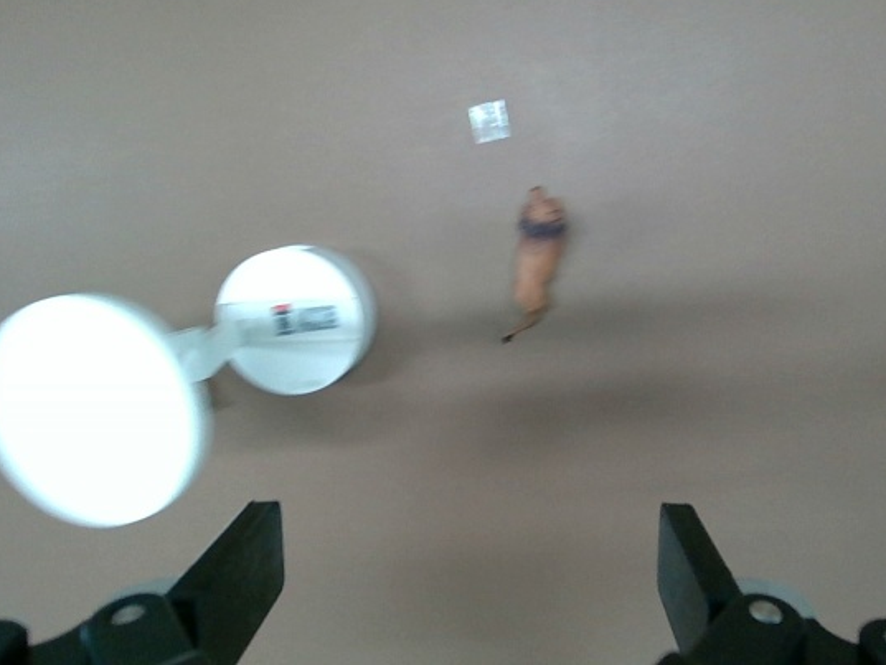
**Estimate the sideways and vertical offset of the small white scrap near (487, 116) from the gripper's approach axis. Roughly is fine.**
left 1 cm, up 16 cm

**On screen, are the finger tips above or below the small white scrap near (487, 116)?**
below

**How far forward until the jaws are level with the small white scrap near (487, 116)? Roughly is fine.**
35 cm

